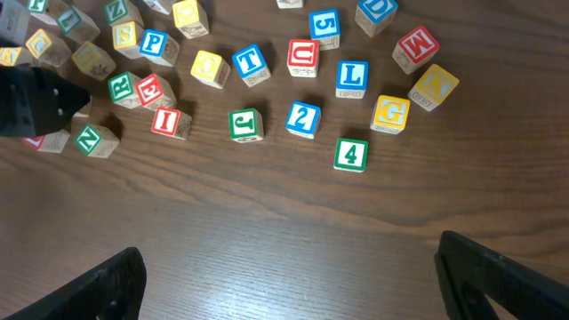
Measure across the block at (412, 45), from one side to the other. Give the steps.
Real span ~ 3.2 cm
Opposite edges: (405, 36), (424, 62)
Span in the image = sqrt((424 - 405)**2 + (62 - 36)**2) = 32 px
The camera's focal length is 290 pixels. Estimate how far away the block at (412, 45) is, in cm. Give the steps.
Distance = focal length * real span / span in the image = 290 * 3.2 / 32 = 29.0 cm
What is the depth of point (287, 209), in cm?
32.2
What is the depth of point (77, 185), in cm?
37.0
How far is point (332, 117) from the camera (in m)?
0.32
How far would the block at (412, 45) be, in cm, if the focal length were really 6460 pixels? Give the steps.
Distance = focal length * real span / span in the image = 6460 * 3.2 / 32 = 646.0 cm
